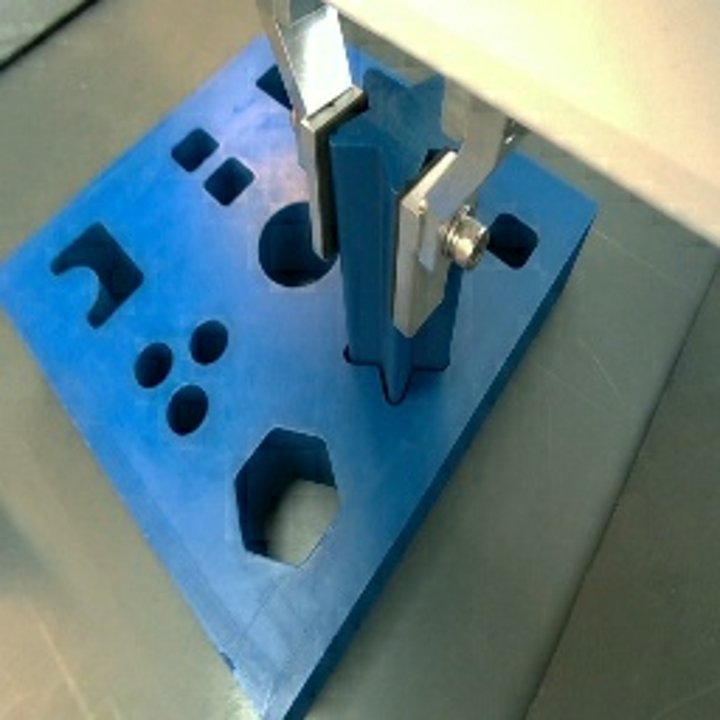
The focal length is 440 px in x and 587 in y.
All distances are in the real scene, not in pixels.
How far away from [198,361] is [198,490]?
5.1 cm

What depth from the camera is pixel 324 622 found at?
0.515 feet

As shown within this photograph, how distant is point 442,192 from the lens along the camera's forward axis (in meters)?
0.107

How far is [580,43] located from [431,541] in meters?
0.181

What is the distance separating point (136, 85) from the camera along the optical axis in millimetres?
364

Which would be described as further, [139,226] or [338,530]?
[139,226]

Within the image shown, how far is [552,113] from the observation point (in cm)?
6.7

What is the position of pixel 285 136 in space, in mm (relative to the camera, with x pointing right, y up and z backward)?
(-39, 98, -255)

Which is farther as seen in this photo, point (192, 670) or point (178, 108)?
point (178, 108)

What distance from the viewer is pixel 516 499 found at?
0.714 ft

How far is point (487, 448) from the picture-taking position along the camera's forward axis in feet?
0.748

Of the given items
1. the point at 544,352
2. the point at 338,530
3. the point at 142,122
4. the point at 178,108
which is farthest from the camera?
the point at 142,122

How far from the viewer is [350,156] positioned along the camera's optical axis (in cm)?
12.6

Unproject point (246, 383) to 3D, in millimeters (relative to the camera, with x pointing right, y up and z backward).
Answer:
(-47, -8, -196)

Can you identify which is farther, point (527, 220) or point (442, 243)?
point (527, 220)

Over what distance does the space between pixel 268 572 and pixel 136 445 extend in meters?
0.073

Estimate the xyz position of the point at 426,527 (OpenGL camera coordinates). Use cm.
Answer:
(3.6, -6.2, -21.5)

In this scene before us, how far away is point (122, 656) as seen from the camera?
7.98 inches

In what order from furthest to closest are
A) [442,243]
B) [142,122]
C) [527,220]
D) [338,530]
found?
1. [142,122]
2. [527,220]
3. [338,530]
4. [442,243]

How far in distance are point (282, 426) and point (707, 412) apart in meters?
0.209

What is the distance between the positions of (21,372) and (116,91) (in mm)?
200

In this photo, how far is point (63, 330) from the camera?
0.700 ft

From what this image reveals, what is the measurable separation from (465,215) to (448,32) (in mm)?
39
